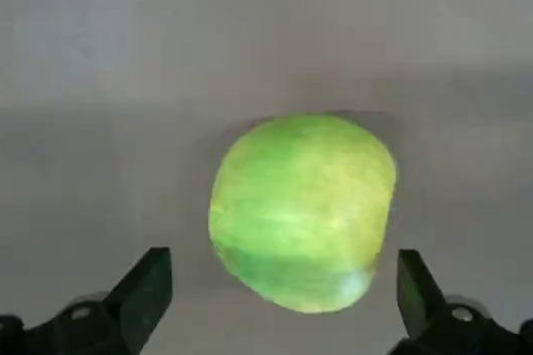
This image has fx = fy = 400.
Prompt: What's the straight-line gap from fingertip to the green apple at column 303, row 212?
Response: 3.1 centimetres

